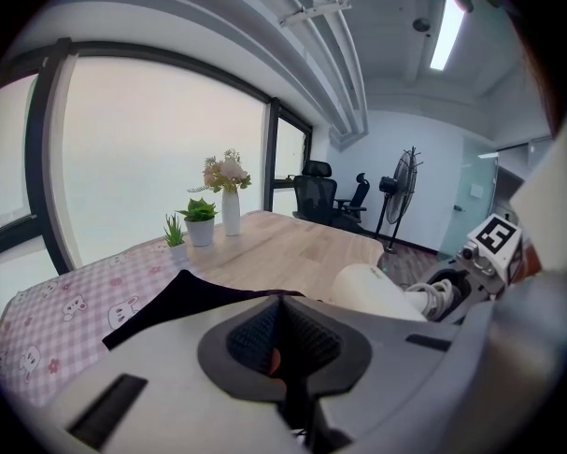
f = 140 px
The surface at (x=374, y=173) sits 2335 millimetres from the camera.
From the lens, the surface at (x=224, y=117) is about 893 millimetres away.
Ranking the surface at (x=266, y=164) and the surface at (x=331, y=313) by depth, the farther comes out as the surface at (x=266, y=164).
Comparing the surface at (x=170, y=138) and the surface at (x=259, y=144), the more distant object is the surface at (x=259, y=144).
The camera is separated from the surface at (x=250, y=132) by 1154 millimetres.
